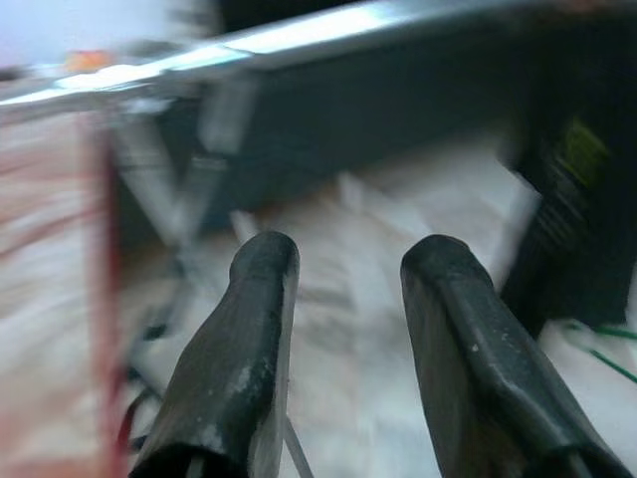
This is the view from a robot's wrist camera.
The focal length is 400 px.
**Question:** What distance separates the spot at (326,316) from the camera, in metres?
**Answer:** I'd estimate 1.092 m.

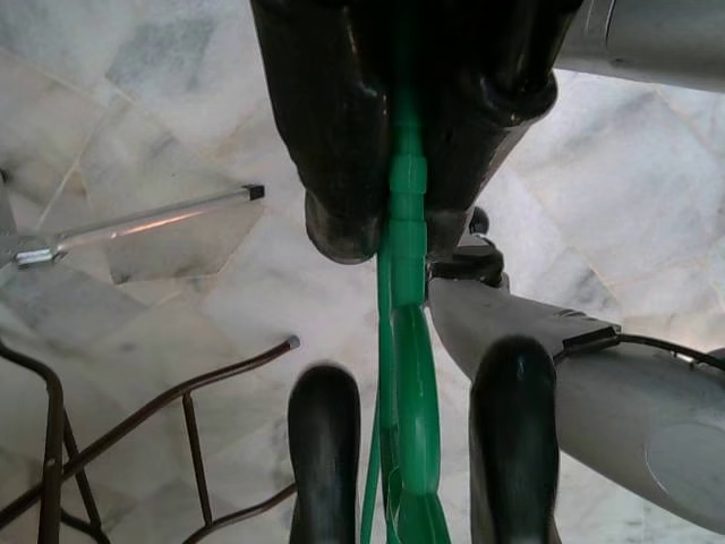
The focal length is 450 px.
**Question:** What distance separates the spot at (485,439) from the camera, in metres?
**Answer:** I'd estimate 0.090 m.

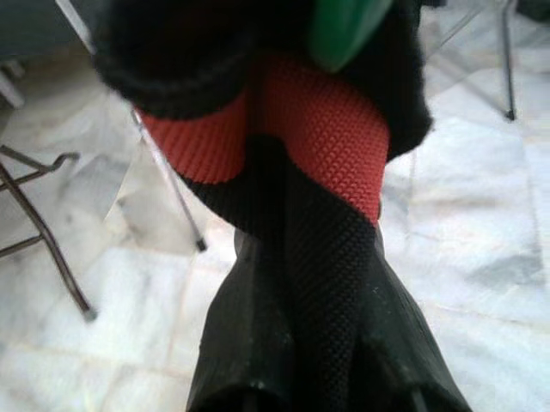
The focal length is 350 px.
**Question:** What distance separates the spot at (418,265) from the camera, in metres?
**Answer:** I'd estimate 0.829 m.

